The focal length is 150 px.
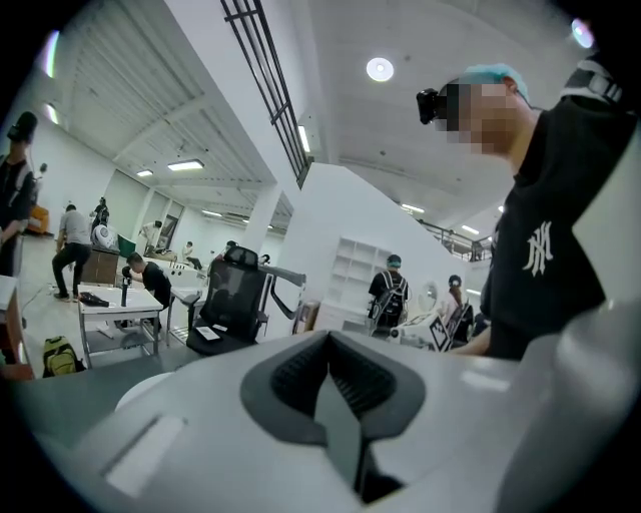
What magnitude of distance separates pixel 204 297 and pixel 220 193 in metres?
3.62

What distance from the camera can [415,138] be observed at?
347.2 centimetres

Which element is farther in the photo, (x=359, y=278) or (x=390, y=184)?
(x=390, y=184)

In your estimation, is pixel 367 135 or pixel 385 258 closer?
pixel 385 258

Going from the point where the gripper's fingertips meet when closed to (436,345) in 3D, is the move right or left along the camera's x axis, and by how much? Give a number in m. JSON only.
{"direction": "right", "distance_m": 0.178}

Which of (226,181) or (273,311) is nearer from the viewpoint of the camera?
(273,311)

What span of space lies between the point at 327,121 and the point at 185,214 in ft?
19.33

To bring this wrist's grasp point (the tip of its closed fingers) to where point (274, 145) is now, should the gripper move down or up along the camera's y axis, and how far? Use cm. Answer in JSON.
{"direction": "up", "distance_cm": 160.0}

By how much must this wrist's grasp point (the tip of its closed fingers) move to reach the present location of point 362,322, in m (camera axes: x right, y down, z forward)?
(0.554, 0.939, 1.967)

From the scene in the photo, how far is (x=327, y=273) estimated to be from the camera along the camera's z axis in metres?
2.70

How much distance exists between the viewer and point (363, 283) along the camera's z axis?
2547 mm

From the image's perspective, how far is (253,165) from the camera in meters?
2.26

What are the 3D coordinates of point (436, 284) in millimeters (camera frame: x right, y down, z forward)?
(2163, 565, 2491)

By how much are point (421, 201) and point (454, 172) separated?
2.34 m

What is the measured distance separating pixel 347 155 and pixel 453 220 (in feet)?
20.26

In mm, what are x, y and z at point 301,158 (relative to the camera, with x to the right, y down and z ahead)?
(-500, -2201, 3096)

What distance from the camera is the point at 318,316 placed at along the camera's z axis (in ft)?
6.97

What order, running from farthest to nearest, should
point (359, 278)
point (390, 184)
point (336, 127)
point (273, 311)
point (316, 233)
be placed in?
point (390, 184) > point (336, 127) > point (316, 233) > point (359, 278) > point (273, 311)

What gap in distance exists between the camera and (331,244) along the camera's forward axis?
2.82 m

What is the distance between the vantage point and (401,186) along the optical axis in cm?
582.6

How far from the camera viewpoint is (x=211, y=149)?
74.04 inches

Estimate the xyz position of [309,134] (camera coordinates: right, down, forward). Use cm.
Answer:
(-52.2, -453.4, 479.9)

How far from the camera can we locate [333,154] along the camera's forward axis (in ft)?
15.73

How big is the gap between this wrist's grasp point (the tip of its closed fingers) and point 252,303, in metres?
1.54

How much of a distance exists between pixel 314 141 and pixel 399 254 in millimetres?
5285

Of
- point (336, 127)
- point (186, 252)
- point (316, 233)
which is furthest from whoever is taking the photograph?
point (186, 252)

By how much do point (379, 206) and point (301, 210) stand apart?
160.2cm
